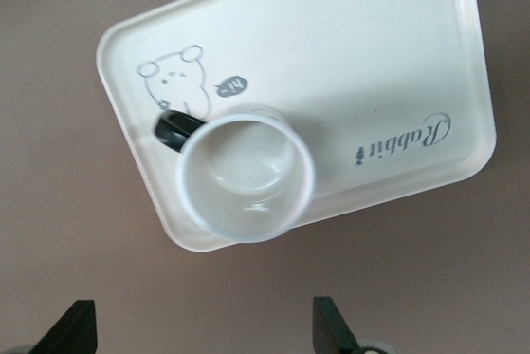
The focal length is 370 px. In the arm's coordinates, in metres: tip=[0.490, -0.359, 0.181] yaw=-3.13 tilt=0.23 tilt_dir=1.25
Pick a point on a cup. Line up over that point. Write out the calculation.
Cup: at (244, 167)
Going straight down, the gripper lands at: (233, 173)
Error right in the picture ≈ 0.010 m
Error up in the picture ≈ 0.005 m
Picture right, in the arm's axes = (cos(yaw), sin(yaw)) = (cos(-3.13), sin(-3.13)) = (-1.000, -0.012)
Picture up, in the arm's axes = (-sin(yaw), cos(yaw)) = (0.012, -1.000)
Move = error right × picture right + error up × picture up = 0.010 × (-1.000, -0.012) + 0.005 × (0.012, -1.000) = (-0.010, -0.005) m
Goal = tip + move = (0.490, -0.359) + (-0.010, -0.005) = (0.480, -0.364) m
Distance to move = √((-0.010)² + (-0.005)²) = 0.011 m
Lined up before the move (within 0.02 m)? 0.011 < 0.02, so yes
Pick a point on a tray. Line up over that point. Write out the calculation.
Tray: at (352, 35)
Going straight down, the gripper lands at: (233, 173)
Error right in the picture ≈ 0.100 m
Error up in the picture ≈ 0.119 m
Picture right, in the arm's axes = (cos(yaw), sin(yaw)) = (cos(-3.13), sin(-3.13)) = (-1.000, -0.012)
Picture up, in the arm's axes = (-sin(yaw), cos(yaw)) = (0.012, -1.000)
Move = error right × picture right + error up × picture up = 0.100 × (-1.000, -0.012) + 0.119 × (0.012, -1.000) = (-0.099, -0.120) m
Goal = tip + move = (0.490, -0.359) + (-0.099, -0.120) = (0.391, -0.479) m
Distance to move = √((-0.099)² + (-0.120)²) = 0.156 m
Lined up before the move (within 0.02 m)? 0.156 ≥ 0.02, so no
